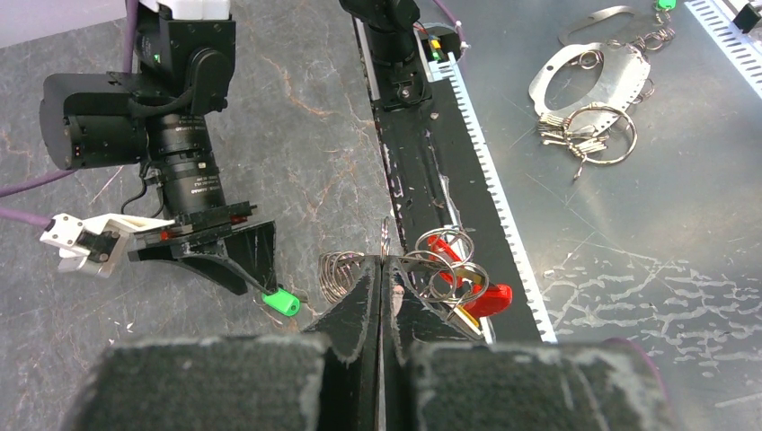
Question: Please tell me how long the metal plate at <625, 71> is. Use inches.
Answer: about 5.8 inches

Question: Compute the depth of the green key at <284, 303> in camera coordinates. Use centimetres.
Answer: about 43.0 centimetres

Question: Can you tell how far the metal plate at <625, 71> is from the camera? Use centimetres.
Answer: about 49.8 centimetres

